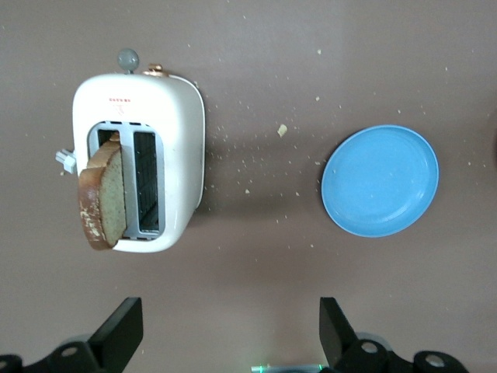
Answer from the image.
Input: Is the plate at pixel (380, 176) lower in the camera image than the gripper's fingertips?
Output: No.
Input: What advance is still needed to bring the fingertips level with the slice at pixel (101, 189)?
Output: 14cm.
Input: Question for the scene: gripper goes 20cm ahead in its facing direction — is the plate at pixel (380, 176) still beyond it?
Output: Yes.
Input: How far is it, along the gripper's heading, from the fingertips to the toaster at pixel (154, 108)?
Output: 18cm.
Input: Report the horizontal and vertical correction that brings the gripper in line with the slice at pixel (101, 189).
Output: 14cm to the left and 5cm up.
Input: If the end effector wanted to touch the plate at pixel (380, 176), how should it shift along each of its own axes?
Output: 23cm to the right, 5cm up and 36cm forward.
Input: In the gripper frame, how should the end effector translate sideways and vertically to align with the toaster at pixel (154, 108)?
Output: 10cm to the left and 14cm up.
